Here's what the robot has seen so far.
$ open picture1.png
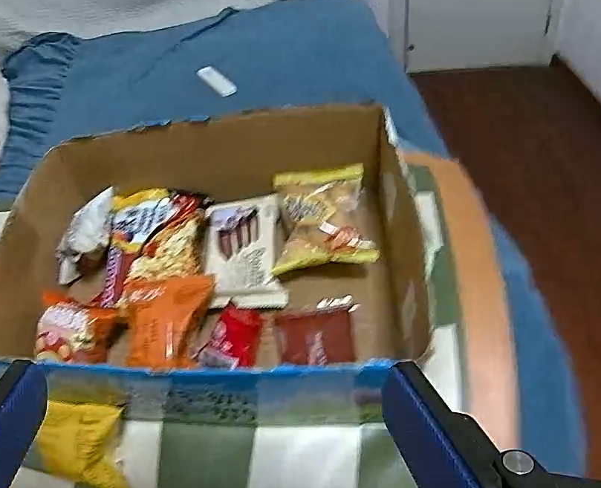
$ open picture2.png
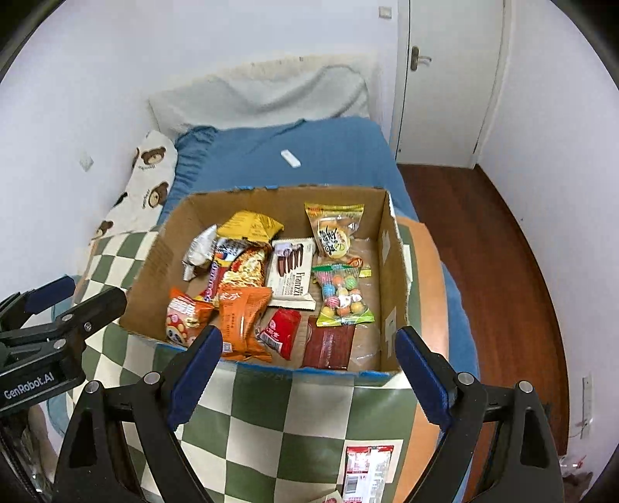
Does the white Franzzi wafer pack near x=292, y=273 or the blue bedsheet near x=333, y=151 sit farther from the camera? The blue bedsheet.
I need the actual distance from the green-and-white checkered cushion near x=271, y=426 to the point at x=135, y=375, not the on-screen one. 0.8 ft.
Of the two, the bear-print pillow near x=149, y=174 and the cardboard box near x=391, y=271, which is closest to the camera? The cardboard box.
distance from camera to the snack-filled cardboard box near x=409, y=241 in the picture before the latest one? 1.1 ft.
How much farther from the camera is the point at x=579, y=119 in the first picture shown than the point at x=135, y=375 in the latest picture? 4.8 ft.
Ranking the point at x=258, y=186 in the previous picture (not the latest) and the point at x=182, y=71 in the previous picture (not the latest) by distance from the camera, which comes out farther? The point at x=182, y=71 in the previous picture (not the latest).
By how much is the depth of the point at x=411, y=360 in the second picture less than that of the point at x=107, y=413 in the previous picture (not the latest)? 0.7 ft.
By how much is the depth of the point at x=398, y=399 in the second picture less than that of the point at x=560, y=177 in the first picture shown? 4.3 ft.
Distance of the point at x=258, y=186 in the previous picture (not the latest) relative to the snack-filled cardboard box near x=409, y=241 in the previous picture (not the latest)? 0.7 ft.
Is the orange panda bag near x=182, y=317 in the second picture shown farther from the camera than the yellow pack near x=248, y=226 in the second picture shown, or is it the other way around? The yellow pack.
